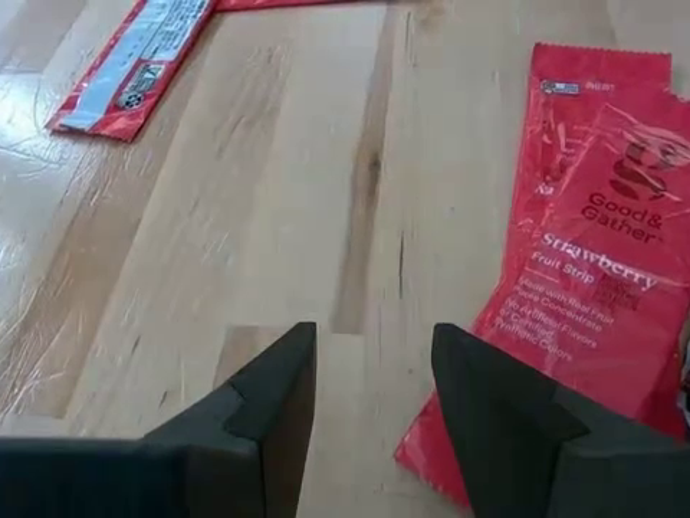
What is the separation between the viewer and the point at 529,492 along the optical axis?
0.065m

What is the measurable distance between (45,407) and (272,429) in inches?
4.50

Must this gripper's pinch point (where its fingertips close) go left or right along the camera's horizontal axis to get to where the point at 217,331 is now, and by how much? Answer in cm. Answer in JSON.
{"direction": "left", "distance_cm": 4.7}

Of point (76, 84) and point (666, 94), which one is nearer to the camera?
point (666, 94)

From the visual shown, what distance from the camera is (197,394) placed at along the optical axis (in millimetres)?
135

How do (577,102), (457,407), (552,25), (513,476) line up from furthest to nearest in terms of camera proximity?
(552,25), (577,102), (457,407), (513,476)

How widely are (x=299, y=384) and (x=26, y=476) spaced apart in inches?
1.92

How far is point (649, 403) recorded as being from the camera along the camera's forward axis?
0.117 meters

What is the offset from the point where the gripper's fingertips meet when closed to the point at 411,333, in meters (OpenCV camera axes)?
(0.013, 0.002, 0.028)

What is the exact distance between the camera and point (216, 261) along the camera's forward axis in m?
0.158

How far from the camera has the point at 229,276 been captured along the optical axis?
0.155 meters

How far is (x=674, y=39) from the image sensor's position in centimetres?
18.7

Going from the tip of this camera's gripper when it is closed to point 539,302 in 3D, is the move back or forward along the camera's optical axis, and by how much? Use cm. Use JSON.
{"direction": "forward", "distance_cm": 2.4}

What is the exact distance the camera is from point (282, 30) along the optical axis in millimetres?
222

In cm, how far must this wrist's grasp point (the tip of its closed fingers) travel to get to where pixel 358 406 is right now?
2.8

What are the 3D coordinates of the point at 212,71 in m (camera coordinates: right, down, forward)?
(-0.061, -0.086, 0.212)

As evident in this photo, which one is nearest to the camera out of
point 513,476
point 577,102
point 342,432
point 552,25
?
point 513,476

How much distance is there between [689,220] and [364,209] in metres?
0.098

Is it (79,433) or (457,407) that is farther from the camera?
(79,433)

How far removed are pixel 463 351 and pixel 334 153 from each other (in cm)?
11.0

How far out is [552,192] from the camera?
0.153 m

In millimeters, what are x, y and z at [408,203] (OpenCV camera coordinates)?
(22, -19, 162)

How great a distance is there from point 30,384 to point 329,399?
9.5 centimetres

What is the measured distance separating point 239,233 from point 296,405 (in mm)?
96

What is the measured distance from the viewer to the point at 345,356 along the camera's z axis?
0.136m

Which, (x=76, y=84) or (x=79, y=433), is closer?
(x=79, y=433)

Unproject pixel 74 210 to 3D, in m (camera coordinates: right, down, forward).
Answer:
(-0.106, -0.019, 0.178)
